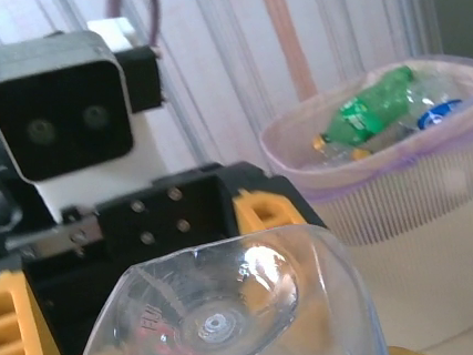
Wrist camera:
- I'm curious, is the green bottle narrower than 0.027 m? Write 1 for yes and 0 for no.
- 0
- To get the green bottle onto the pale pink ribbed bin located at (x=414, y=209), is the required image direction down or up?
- down
